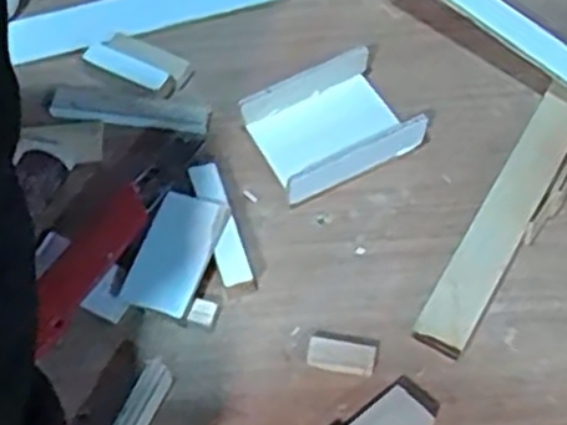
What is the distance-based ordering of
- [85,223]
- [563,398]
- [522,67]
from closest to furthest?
[563,398] < [85,223] < [522,67]

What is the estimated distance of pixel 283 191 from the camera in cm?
58.8

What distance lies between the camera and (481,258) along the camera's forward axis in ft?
1.80

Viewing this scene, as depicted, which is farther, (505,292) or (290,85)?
(290,85)

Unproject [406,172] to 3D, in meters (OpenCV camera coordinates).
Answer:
(0.081, -0.026, 0.597)

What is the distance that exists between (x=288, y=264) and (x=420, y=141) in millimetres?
127

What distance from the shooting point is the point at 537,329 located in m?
0.54

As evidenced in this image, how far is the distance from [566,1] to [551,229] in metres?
0.24

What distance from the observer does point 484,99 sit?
63.8cm

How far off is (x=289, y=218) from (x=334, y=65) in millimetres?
120

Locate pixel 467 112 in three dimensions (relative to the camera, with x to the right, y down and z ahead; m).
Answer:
(0.129, -0.070, 0.632)

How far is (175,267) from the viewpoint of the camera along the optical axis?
538 mm

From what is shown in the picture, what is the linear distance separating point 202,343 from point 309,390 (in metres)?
0.07

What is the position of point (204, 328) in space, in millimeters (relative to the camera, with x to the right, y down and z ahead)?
(-47, 69, 536)

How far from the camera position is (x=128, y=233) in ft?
1.83

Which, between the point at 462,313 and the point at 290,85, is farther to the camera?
the point at 290,85

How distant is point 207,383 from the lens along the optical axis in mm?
521

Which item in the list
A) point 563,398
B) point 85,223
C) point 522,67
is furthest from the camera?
point 522,67

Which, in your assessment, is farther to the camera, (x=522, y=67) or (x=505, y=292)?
(x=522, y=67)

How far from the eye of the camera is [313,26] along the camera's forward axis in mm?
689

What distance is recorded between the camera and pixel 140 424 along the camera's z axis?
19.56 inches

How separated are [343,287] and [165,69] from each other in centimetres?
20.8

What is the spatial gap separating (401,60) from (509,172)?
0.12 metres
